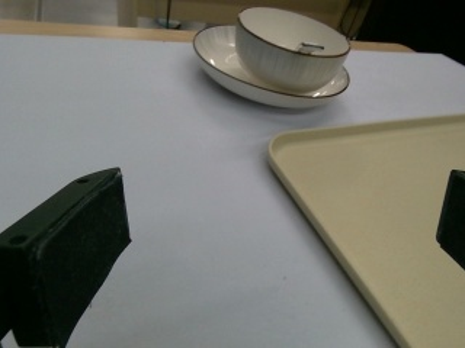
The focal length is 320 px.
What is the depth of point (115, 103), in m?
0.273
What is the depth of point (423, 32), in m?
1.289
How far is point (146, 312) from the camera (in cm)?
15.5
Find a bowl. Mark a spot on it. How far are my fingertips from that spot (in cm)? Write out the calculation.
Where the fingertips would meet: at (278, 179), depth ≈ 11.2 cm
Bowl: at (310, 61), depth ≈ 27.4 cm
Forward = object depth − fingertip depth = 27.4 − 11.2 = 16.2 cm
Right of the fingertips ≈ 4.2 cm
Down from the fingertips ≈ -10.0 cm
Straight-line distance = √(forward² + right² + down²) = √(16.2² + 4.2² + (-10.0)²) = 19.5 cm
